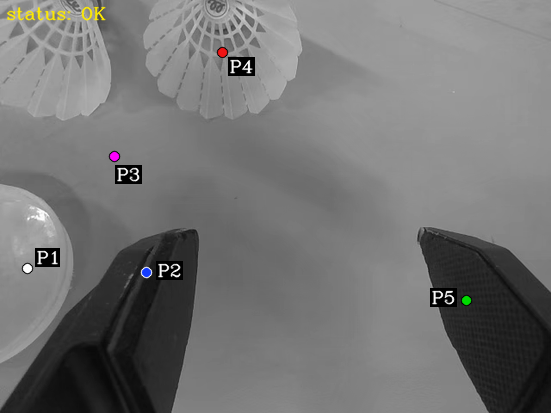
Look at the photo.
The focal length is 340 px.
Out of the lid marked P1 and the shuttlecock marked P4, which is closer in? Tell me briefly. The nearer one is the lid.
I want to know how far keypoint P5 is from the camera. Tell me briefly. That's 0.077 metres.
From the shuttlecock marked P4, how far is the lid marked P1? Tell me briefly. That's roughly 0.118 metres.
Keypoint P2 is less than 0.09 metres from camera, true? yes
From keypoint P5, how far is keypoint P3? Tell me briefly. About 0.129 metres, straight-line.
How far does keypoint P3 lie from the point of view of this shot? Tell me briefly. About 0.133 metres from the camera.
